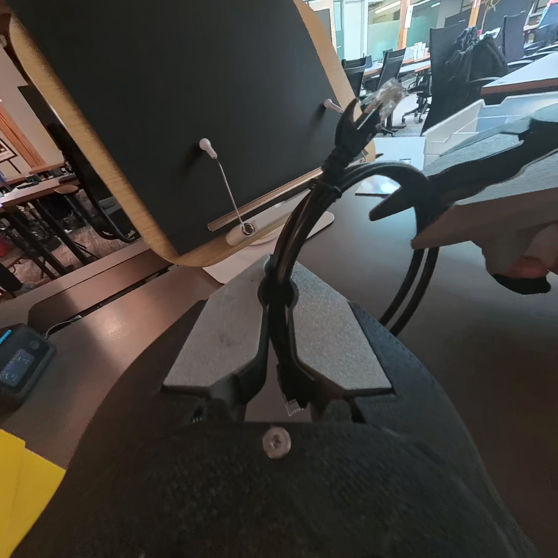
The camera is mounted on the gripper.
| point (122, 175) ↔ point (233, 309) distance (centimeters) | 17.7 |
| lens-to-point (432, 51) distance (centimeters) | 151.0 |
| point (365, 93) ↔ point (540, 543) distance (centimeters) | 431.1 |
